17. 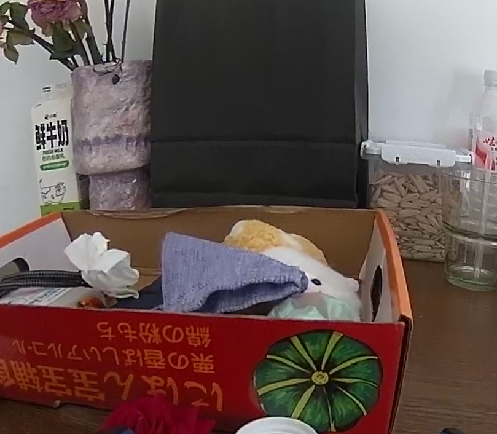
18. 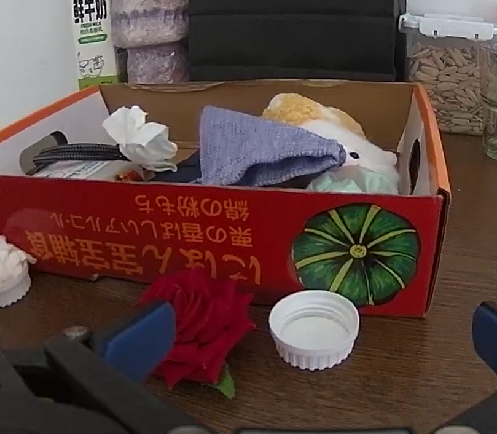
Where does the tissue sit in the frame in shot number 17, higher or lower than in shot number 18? lower
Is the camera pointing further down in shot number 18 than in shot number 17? yes
